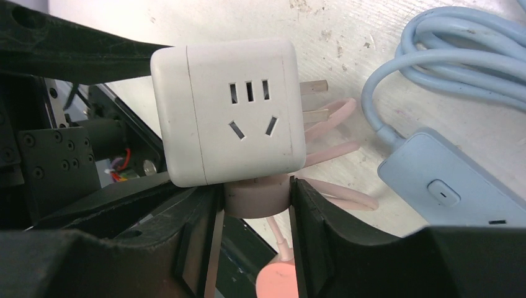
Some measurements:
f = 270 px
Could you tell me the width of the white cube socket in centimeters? approximately 5.6 cm
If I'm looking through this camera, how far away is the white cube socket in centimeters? approximately 10.3 cm
